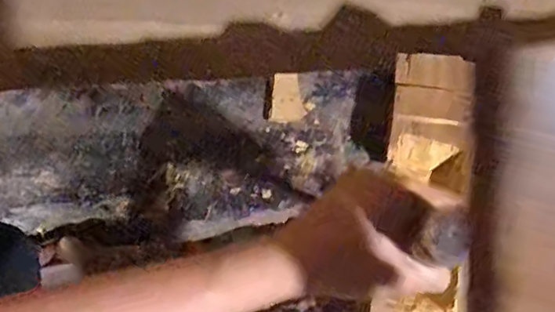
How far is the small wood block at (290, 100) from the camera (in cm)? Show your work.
Opposite edges: (286, 73), (286, 122)
Real size ≈ 5.4 cm
Size in pixels = 122 - 73 = 49 px
Focal length ≈ 560 px
Distance = focal length · real size / size in pixels = 560 · 5.4 / 49 = 61.7 cm
